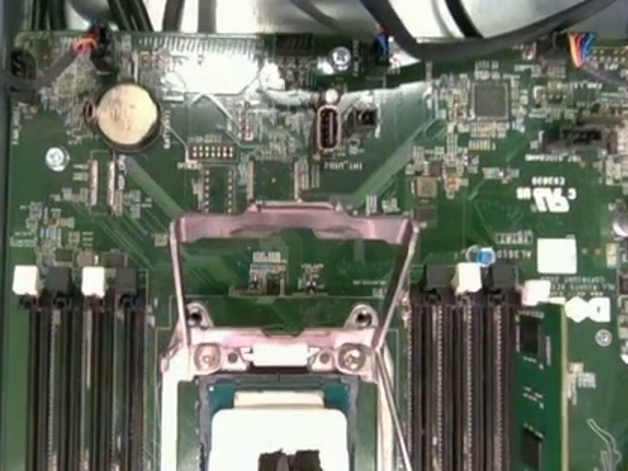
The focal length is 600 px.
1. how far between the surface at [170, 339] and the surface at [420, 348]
8 cm
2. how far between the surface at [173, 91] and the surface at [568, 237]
14 cm
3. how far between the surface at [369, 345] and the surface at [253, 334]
4 cm
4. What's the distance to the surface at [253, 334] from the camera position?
19 cm
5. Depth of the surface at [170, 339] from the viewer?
19 cm
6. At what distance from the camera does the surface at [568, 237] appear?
21 cm
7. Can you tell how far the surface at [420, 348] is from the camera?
20 cm
